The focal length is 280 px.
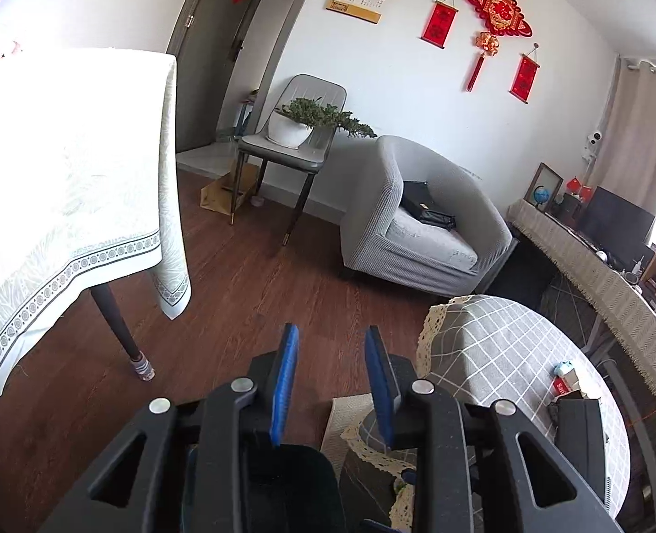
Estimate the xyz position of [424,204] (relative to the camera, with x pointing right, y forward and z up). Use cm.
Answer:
(47.2, 129.9, 30.2)

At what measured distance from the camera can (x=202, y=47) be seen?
5.002 feet

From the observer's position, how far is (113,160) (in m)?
0.227

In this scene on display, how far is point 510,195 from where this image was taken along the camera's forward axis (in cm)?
152.4

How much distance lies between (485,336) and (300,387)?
1.895 feet

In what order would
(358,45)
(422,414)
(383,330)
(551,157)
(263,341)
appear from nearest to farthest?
(422,414), (263,341), (383,330), (358,45), (551,157)

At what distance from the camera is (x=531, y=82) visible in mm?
1115

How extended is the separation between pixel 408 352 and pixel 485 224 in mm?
704

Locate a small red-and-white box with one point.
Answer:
[564, 377]

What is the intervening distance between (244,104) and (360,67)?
5.974ft

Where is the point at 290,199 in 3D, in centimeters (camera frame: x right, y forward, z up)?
(-23.6, 172.7, 41.8)

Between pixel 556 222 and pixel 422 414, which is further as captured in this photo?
pixel 556 222

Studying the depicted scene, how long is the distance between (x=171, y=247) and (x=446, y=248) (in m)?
1.050

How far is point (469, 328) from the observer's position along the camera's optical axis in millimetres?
339

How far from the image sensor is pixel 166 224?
1.200 feet

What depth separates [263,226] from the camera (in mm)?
1451

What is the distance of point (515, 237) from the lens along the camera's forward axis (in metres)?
1.455

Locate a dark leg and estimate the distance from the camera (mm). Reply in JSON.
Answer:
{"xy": [118, 329], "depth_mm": 451}

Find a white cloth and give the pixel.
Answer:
[58,164]

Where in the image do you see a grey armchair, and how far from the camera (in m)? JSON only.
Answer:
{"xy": [424, 232], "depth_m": 1.116}

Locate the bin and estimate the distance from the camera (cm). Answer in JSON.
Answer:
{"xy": [296, 475], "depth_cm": 41.6}

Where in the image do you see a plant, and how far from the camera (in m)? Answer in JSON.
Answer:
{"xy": [296, 127], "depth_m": 1.183}

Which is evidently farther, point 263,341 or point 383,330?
point 383,330
